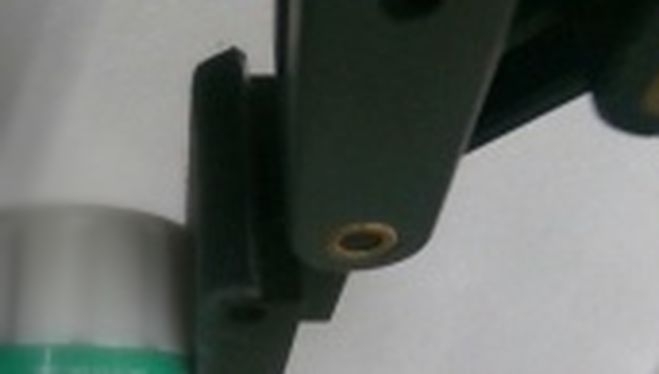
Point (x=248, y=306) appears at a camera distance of 83 millimeters.
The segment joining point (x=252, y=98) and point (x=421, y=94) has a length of 29 millimeters.
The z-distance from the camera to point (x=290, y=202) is 76 millimeters.
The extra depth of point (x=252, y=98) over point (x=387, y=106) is 24 millimeters.
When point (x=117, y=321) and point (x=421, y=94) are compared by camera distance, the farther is point (x=117, y=321).
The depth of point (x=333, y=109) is 65 millimeters.
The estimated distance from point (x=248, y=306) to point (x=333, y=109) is 26 millimeters.
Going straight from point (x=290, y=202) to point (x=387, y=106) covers 15 millimeters.
